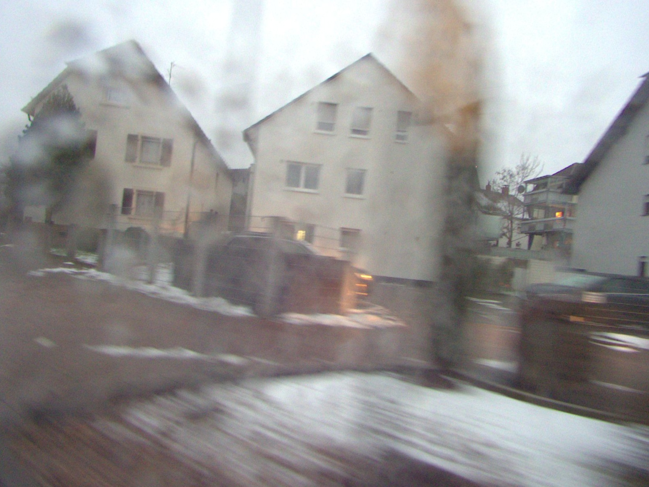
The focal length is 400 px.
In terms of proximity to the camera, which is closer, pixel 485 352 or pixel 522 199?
pixel 485 352

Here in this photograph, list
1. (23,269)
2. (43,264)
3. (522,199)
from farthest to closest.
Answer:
(522,199) > (43,264) > (23,269)

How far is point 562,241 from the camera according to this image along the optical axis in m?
36.7

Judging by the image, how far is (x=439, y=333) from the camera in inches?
177

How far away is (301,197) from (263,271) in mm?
12658

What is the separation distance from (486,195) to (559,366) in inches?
91.9

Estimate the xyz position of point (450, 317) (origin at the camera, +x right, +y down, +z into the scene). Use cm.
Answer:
(139, 79, 446)

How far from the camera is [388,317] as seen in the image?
388 inches

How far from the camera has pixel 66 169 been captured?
56.1 feet

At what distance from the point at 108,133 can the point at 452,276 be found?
20.3m

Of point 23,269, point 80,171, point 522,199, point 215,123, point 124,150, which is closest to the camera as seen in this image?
point 215,123

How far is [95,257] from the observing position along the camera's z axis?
13.7m

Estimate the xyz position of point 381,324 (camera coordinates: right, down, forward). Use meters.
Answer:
(1.21, 1.67, 8.54)

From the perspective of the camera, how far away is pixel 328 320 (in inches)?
311

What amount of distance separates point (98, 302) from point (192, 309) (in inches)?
64.1

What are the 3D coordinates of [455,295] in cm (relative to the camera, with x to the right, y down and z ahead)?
(144, 55, 444)

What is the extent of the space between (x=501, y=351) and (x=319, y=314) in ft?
11.4

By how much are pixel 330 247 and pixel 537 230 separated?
28.2 meters

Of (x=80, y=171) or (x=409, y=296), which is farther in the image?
(x=80, y=171)

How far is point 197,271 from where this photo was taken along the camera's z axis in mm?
8540

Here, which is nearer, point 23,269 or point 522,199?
point 23,269

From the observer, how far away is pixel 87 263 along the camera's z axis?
39.1 feet

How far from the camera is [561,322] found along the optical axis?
5230mm
